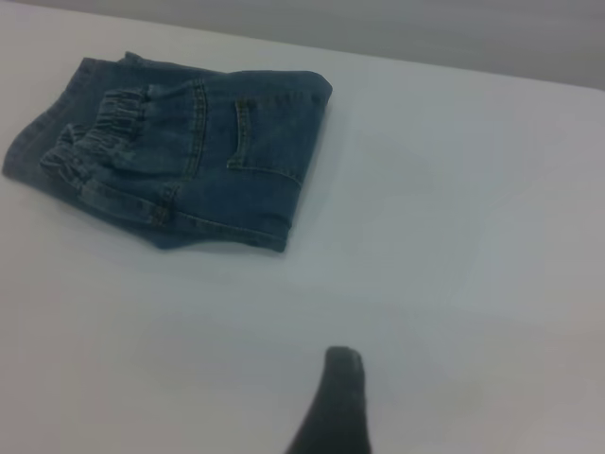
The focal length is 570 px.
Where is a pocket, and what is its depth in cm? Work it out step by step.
Location: (278, 127)
Edges: (237, 123), (314, 141)
Span in the image = √((314 - 237)² + (141 - 123)²) = 79 px
Physical span ≈ 8.4 cm
Depth = focal length × physical span / span in the image = 570 × 8.4 / 79 = 60.6 cm
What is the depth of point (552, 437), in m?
0.453
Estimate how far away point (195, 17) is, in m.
0.838
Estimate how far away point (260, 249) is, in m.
0.557
